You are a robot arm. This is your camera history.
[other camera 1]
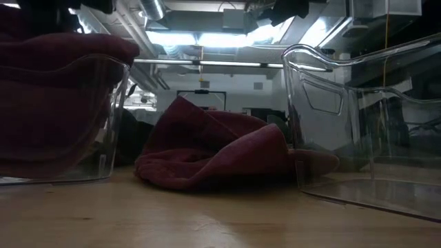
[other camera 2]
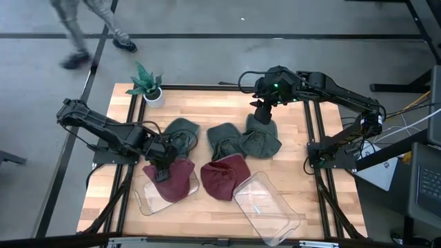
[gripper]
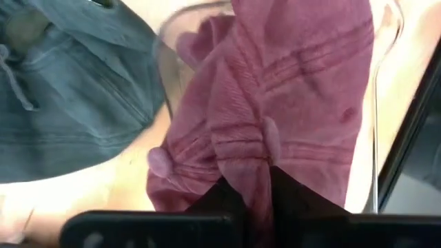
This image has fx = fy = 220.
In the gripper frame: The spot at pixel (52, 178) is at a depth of 8.6 in.
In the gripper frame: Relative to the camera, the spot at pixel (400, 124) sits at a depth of 12.3 in.
